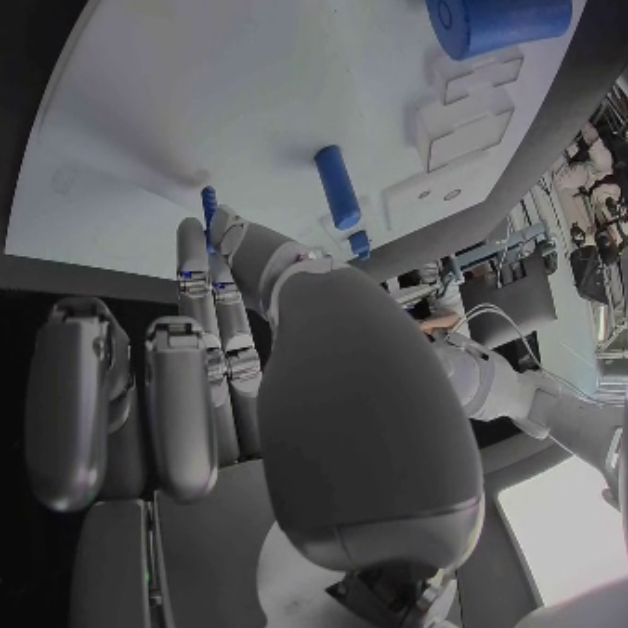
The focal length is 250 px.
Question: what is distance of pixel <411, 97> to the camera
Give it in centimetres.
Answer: 12.6

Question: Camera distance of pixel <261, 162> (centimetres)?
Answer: 13.4

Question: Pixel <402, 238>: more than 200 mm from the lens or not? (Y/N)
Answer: Y.

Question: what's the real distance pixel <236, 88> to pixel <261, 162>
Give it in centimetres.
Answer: 4.8

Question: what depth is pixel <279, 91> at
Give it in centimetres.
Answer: 9.9

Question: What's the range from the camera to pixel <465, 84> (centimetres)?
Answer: 10.8

